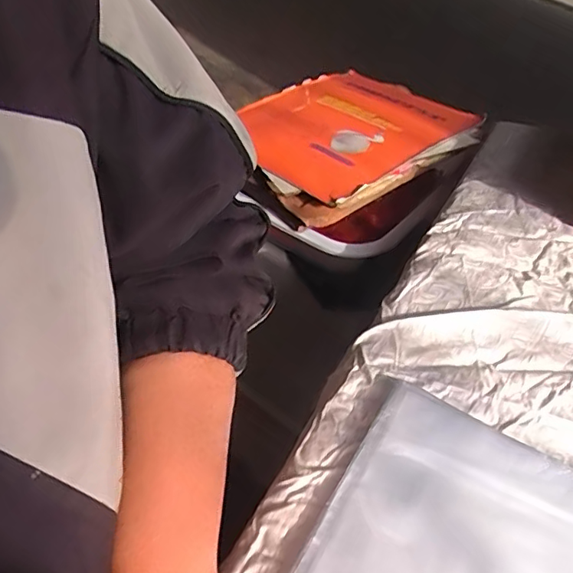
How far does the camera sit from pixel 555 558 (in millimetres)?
295

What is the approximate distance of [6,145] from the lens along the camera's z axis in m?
0.170

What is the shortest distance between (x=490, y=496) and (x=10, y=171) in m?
0.304

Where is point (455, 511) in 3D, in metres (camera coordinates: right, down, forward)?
(0.099, 0.131, 0.309)

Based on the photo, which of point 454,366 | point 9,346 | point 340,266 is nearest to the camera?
point 9,346

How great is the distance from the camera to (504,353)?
405 millimetres

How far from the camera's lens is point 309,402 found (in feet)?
2.478

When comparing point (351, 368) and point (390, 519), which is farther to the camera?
point (351, 368)

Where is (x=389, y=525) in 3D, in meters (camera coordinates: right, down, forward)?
(0.059, 0.137, 0.304)

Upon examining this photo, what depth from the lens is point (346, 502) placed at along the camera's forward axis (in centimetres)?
31.1

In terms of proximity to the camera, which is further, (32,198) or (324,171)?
(324,171)

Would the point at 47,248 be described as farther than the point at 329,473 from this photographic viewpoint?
No

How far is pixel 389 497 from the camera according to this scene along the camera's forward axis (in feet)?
1.034

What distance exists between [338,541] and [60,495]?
0.545 ft

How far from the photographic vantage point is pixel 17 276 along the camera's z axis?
0.180 m

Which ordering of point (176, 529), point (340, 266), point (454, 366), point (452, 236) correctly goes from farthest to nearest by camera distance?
point (340, 266) → point (452, 236) → point (454, 366) → point (176, 529)

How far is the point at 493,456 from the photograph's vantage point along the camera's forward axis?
33.6 centimetres

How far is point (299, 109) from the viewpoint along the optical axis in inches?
28.69

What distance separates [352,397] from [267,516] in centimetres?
10.2

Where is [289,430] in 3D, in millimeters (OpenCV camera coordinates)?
(5, 212, 780)

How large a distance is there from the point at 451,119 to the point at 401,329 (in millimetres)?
424

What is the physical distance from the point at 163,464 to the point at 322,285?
0.427 metres

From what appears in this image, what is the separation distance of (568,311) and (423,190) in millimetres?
436
